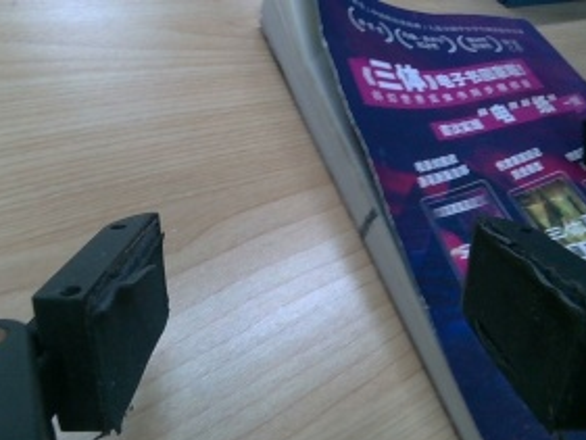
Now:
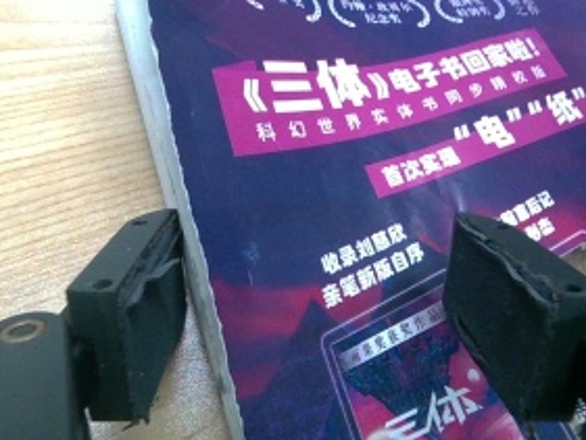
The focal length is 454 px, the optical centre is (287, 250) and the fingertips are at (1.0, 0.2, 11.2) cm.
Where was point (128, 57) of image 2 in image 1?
[277, 57]
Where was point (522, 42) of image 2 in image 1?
[514, 66]
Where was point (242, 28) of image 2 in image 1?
[356, 39]
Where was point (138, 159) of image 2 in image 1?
[290, 114]
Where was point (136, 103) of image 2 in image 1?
[285, 83]
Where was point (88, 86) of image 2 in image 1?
[253, 73]
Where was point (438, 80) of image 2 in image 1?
[465, 82]
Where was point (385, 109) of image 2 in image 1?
[436, 95]
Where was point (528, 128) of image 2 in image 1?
[523, 113]
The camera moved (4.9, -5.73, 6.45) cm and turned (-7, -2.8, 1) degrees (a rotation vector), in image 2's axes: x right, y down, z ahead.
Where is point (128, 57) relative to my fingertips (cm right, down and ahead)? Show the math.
Match in image 1: (277, 57)
Lens distortion: small
With the camera's turn undone = (277, 57) rotated by (7, 2.8, -1) degrees = (295, -12)
Parallax in x = 295 - 128 = 167 px
Pixels from centre = 295 - 287 = 8 px
Depth = (focal length * move right - pixels from centre * move ahead) / parallax = (454 * 4.9 - 8 * 6.45) / 167 = (2224.6 - 51.6) / 167 = 2173 / 167 = 13.0 cm
Right of the camera = (x - centre x) * depth / focal length = (128 - 287) * 13.0 / 454 = -4.6 cm
Down from the camera = (y - centre y) * depth / focal length = (57 - 250) * 13.0 / 454 = -5.5 cm
Offset = (right, down, depth) - fingertips = (-4.6, -5.5, 13.0) - (1.0, 0.2, 11.2) = (-5.6, -5.7, 1.8) cm
Would closing now pinch that exact spot? no
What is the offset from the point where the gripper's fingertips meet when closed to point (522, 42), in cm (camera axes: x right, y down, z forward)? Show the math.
Match in image 1: (514, 66)
Lens distortion: small
With the camera's turn undone = (514, 66) rotated by (7, 2.8, -1) degrees = (554, -13)
Parallax in y = -13 - 42 = -55 px
Pixels from centre = -13 - 250 = -263 px
Depth = (focal length * move down - pixels from centre * move ahead) / parallax = (454 * (-5.73) - (-263) * 6.45) / (-55) = (-2601.42 - (-1696.35)) / (-55) = -905.07 / (-55) = 16.5 cm
Right of the camera = (x - centre x) * depth / focal length = (522 - 287) * 16.5 / 454 = 8.5 cm
Down from the camera = (y - centre y) * depth / focal length = (42 - 250) * 16.5 / 454 = -7.6 cm
Offset = (right, down, depth) - fingertips = (8.5, -7.6, 16.5) - (1.0, 0.2, 11.2) = (7.5, -7.8, 5.3) cm
Would closing now pinch that exact spot? no
